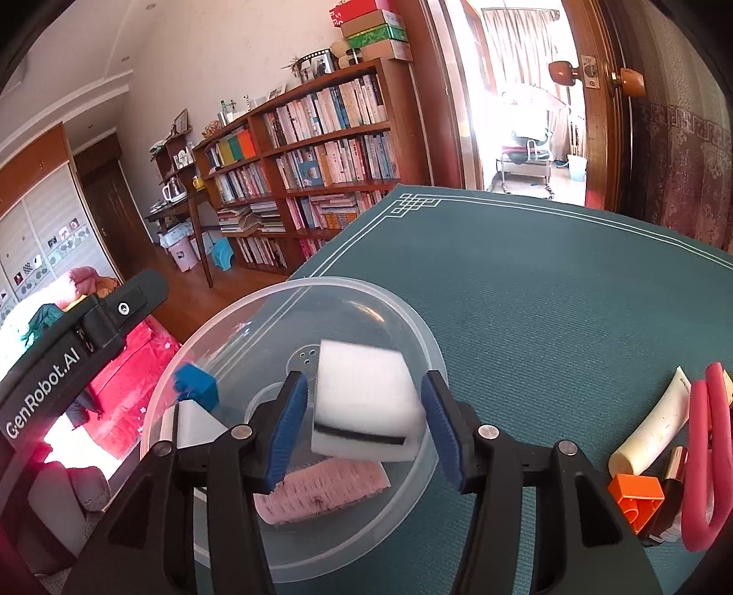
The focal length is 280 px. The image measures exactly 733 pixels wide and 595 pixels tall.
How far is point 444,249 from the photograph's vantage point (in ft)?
0.929

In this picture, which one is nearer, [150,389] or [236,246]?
[150,389]

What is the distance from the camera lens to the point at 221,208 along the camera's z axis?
183.6cm

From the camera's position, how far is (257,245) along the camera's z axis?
75.12 inches

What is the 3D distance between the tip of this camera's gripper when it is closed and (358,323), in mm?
80

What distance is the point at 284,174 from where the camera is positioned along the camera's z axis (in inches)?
53.85

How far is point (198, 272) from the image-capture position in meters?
2.349

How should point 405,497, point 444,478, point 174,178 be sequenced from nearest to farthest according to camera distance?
1. point 405,497
2. point 444,478
3. point 174,178

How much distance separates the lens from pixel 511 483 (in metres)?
0.052

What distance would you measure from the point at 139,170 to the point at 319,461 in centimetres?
441.1

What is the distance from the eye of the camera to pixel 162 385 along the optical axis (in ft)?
0.608

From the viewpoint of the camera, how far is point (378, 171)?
1094 millimetres

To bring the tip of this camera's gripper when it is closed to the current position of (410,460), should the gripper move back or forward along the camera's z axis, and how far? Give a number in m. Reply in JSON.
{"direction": "back", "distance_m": 0.022}

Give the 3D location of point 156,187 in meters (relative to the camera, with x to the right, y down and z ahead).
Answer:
(-2.542, -1.465, 2.562)

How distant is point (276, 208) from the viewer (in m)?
1.523

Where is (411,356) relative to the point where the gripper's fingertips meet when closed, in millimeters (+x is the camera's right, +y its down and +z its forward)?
(28, -7, 30)

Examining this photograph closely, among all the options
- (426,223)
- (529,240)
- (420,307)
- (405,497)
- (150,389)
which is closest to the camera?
(405,497)

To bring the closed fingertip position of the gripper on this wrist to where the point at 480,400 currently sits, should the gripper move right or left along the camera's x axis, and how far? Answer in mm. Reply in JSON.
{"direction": "right", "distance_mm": 71}

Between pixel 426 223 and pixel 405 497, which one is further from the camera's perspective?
pixel 426 223

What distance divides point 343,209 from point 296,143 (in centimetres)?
41.3

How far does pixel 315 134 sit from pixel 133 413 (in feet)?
4.847

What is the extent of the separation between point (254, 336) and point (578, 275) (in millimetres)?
303

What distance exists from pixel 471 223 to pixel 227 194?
1.955m

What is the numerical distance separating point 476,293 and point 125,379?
1275 mm

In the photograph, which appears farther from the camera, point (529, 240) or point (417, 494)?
point (529, 240)

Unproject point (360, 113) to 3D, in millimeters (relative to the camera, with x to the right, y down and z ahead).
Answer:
(-6, -776, 944)

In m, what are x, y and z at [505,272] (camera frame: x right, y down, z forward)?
(0.131, -0.030, 0.233)
